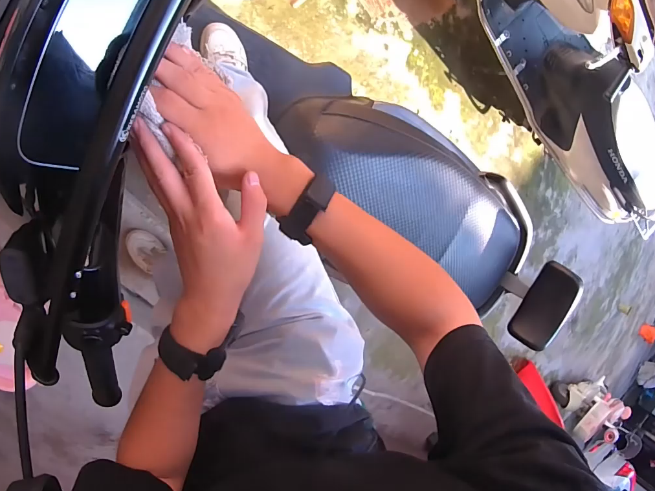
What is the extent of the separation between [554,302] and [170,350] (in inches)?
36.81

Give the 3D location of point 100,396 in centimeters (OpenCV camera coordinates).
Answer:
(-25.0, 18.2, 37.8)

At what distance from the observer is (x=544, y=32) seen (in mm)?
1370

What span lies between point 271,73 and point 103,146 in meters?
0.824

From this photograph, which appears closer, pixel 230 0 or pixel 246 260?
pixel 246 260

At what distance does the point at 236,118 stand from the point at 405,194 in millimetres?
477

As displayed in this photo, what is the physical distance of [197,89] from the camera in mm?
284

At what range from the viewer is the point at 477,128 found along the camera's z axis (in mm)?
1713

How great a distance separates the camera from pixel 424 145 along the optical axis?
74.5 cm

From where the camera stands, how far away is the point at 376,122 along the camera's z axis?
28.59 inches

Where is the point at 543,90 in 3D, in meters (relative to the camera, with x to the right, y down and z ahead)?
(0.972, -0.636, 1.468)

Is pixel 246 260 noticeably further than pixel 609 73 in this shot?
No

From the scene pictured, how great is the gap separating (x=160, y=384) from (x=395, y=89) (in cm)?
141.4

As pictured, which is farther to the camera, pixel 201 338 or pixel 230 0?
pixel 230 0

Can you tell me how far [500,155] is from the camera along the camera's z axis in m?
1.851

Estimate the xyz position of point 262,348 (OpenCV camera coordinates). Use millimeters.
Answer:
(-82, 136, 505)

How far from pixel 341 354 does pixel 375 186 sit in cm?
32.7

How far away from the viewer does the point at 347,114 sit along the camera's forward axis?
71.0 centimetres

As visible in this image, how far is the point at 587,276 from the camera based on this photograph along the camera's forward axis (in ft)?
9.306

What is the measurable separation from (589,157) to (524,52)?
0.520 meters

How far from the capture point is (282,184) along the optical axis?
34.2 cm
